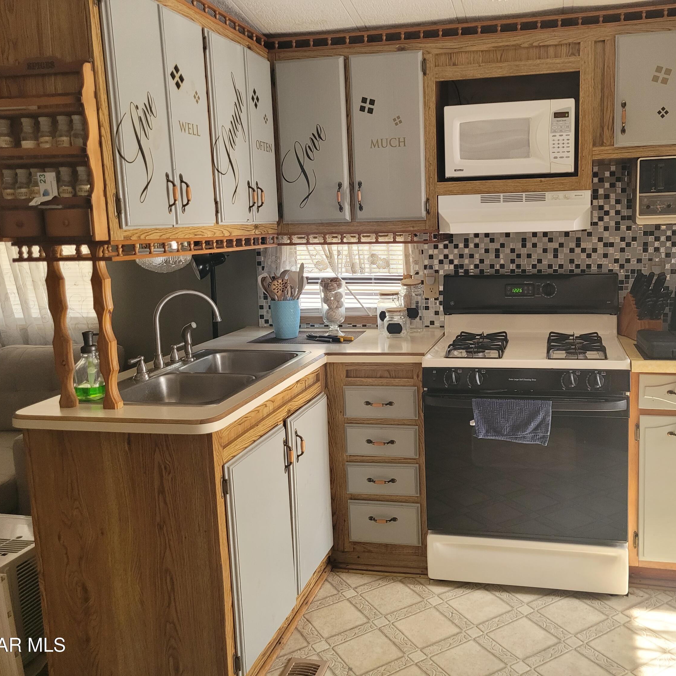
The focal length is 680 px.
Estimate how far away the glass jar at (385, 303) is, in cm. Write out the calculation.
Edge pixels: (381, 290), (381, 332)
True span ≈ 19.5 cm
Apparent span = 332 - 290 = 42 px
Depth = focal length * true span / apparent span = 680 * 19.5 / 42 = 315.7 cm
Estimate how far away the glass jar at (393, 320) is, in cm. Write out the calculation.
Edge pixels: (377, 321), (408, 321)
True span ≈ 14.0 cm
Apparent span = 408 - 377 = 31 px
Depth = focal length * true span / apparent span = 680 * 14.0 / 31 = 307.1 cm
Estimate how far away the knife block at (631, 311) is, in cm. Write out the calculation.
Edge pixels: (624, 297), (662, 328)
True span ≈ 20.8 cm
Apparent span = sqrt((662 - 624)^2 + (328 - 297)^2) = 49 px
Depth = focal length * true span / apparent span = 680 * 20.8 / 49 = 288.7 cm
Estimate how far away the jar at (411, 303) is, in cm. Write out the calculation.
Edge pixels: (410, 275), (410, 331)
True span ≈ 25.9 cm
Apparent span = 331 - 275 = 56 px
Depth = focal length * true span / apparent span = 680 * 25.9 / 56 = 314.5 cm
